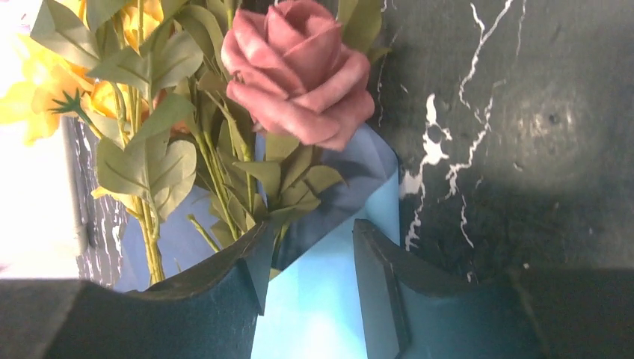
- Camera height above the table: 12.4cm
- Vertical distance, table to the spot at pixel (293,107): 5.0cm
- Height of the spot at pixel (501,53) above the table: 0.0cm
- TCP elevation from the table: 2.2cm
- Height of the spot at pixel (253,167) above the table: 4.0cm
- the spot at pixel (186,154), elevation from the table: 3.2cm
